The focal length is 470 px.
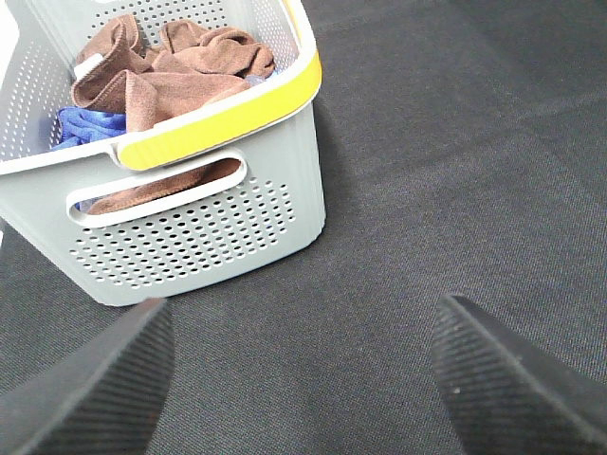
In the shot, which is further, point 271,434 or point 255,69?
point 255,69

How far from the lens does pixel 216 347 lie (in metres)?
0.393

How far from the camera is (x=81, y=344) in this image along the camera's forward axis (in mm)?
414

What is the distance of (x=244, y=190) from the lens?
349 millimetres

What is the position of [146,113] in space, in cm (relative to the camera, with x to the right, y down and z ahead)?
(-12.9, -7.8, 39.0)

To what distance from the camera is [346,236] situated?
17.58 inches

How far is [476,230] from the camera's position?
42.9 centimetres

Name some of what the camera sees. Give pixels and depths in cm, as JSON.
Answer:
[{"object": "grey perforated basket", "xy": [199, 237], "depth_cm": 37.2}, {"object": "towel", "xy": [143, 91], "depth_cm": 39.9}, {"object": "blue cloth", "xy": [84, 123], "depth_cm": 48.6}]

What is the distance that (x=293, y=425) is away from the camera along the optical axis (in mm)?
345

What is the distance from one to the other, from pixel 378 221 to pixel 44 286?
333mm

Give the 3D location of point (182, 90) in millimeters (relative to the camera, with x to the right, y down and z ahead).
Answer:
(-115, -112, 454)

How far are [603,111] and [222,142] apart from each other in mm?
427

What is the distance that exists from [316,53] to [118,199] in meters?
0.177

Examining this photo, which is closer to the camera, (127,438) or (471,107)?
(127,438)

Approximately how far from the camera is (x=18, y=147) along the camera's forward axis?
41.1 cm

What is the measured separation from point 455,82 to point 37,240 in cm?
47.2

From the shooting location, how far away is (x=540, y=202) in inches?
17.25

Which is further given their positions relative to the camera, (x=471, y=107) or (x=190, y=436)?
(x=471, y=107)
